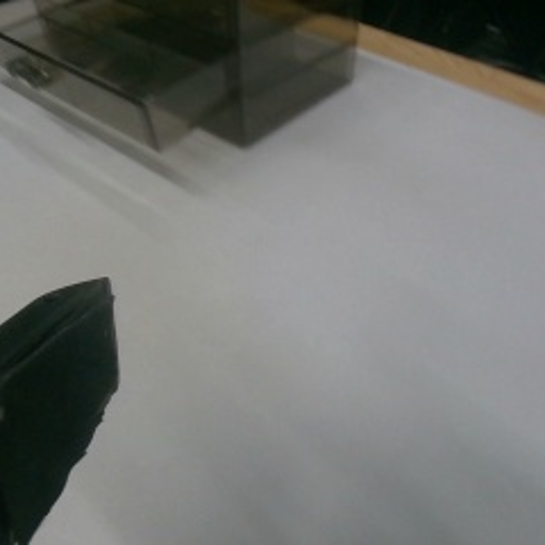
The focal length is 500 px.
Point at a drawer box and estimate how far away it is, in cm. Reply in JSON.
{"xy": [180, 55], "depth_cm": 32.5}
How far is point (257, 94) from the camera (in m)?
0.32
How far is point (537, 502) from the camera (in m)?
0.18
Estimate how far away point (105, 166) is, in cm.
32.2
